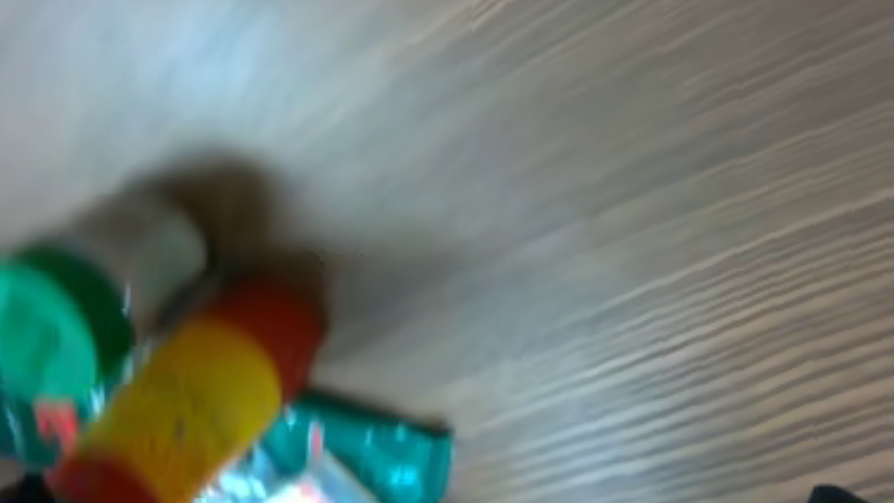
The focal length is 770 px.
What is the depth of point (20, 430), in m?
0.455
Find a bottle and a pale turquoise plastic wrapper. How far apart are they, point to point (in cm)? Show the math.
Bottle: at (188, 416), depth ~ 28.3 cm
Pale turquoise plastic wrapper: at (394, 451), depth ~ 36.9 cm
Difference across the image ~ 8.1 cm
Depth difference = 36.9 - 28.3 = 8.6 cm
Distance = sqrt(difference across the image**2 + depth difference**2) = sqrt(8.1**2 + 8.6**2) = 11.8 cm
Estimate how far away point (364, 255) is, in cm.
33.9
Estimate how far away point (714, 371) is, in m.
0.308
